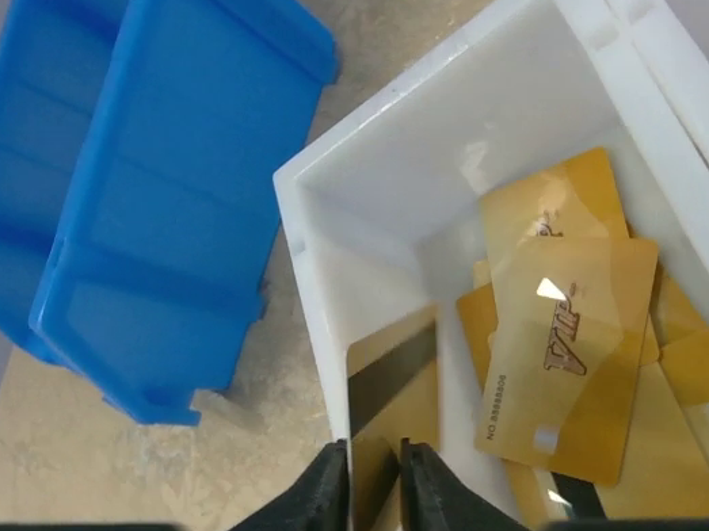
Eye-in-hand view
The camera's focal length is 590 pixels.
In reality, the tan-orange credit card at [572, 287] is 5.4 cm wide.
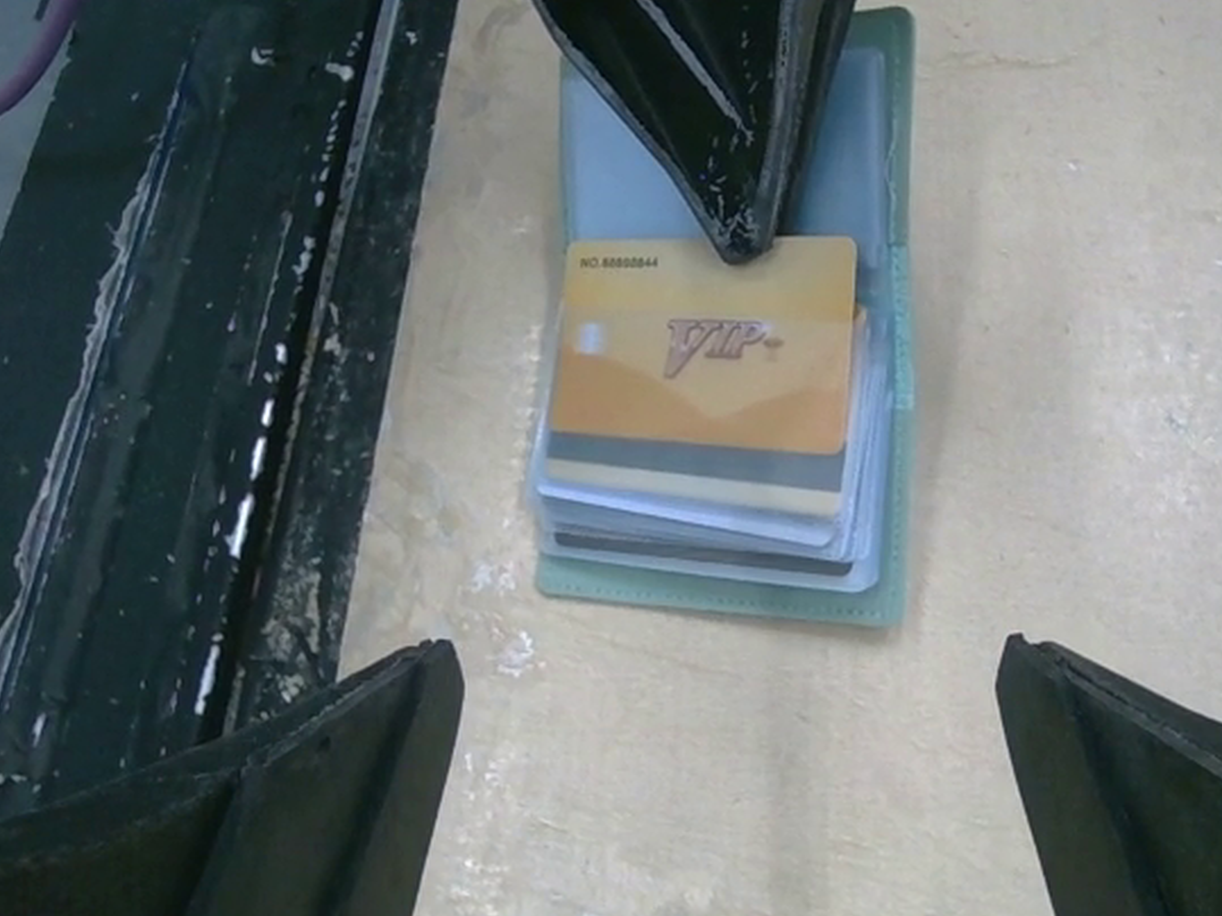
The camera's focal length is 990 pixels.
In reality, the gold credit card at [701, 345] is 5.1 cm wide.
